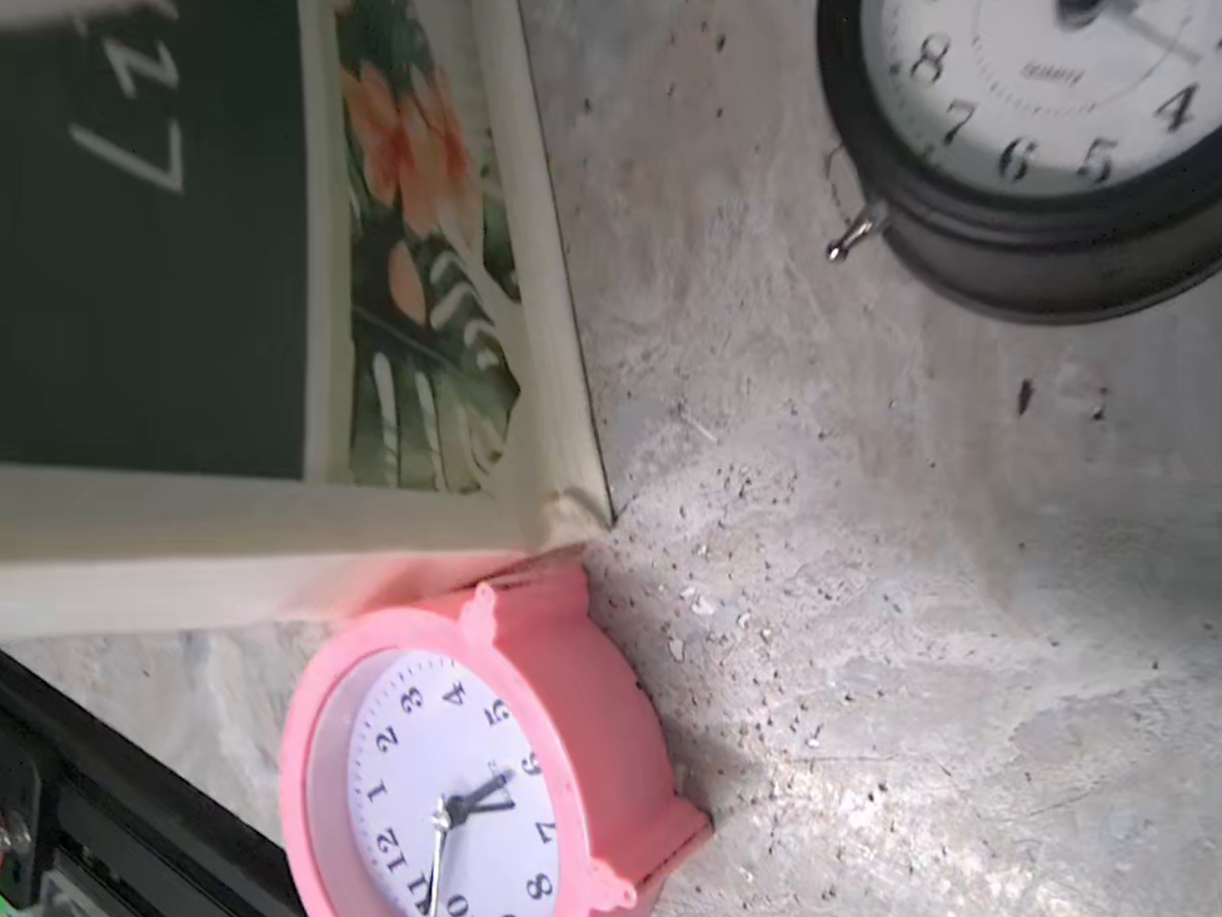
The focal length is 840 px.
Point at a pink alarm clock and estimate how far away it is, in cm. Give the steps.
Pixel: (458, 838)
Edge pixels: (301, 894), (654, 715)
Span in the image = sqrt((654 - 301)^2 + (894 - 715)^2) = 396 px
Actual span: about 10.8 cm
Distance from the camera = focal length * actual span / span in the image = 840 * 10.8 / 396 = 22.9 cm
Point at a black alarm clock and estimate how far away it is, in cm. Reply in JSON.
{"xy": [1091, 15], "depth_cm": 13.9}
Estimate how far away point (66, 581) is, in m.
0.120
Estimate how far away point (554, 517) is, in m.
0.221
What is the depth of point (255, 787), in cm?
29.7
